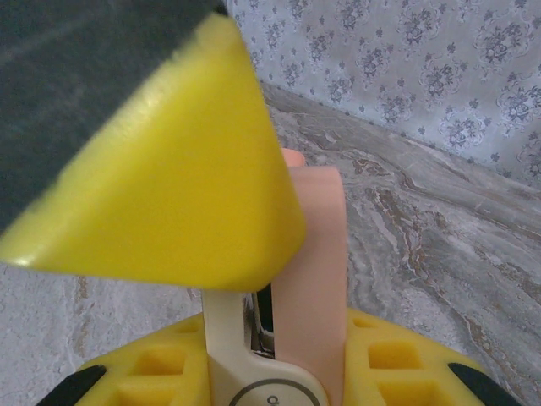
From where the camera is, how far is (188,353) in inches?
2.75

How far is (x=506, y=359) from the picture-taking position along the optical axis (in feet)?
0.851

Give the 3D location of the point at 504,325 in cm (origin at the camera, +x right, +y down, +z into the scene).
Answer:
(20.2, 10.6, 28.4)

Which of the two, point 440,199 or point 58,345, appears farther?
point 440,199

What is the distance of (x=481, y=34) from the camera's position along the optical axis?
0.445m

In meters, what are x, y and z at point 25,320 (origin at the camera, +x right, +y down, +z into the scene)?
(-0.198, 0.094, 0.263)

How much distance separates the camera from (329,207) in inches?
2.50

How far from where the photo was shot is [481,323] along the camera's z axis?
284 millimetres

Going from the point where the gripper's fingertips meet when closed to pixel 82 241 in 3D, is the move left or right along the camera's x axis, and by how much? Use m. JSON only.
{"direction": "left", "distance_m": 0.021}

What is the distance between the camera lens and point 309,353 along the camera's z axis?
6.9 cm

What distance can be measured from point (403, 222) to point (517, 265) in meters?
0.120

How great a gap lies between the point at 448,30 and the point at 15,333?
610mm

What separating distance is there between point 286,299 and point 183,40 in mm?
50

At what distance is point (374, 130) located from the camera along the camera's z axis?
0.575m

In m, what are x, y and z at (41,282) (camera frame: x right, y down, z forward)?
(-0.205, 0.070, 0.292)

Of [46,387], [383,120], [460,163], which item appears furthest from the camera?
[383,120]

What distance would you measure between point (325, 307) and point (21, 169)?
0.182 ft

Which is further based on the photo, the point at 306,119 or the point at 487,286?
the point at 306,119

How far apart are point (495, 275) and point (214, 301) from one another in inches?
14.06

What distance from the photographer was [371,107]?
23.54 inches

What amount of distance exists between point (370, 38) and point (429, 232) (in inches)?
13.97

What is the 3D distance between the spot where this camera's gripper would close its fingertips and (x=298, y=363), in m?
0.024

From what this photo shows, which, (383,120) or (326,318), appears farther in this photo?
(383,120)

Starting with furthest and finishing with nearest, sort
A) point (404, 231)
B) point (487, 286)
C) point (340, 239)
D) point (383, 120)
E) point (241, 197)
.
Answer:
point (383, 120) → point (404, 231) → point (487, 286) → point (340, 239) → point (241, 197)

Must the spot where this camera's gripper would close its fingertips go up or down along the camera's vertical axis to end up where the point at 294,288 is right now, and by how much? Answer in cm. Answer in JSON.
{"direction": "up", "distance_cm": 1.8}

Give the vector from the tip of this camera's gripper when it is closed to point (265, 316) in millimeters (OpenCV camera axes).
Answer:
(-2, -11, -23)

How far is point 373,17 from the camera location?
532mm
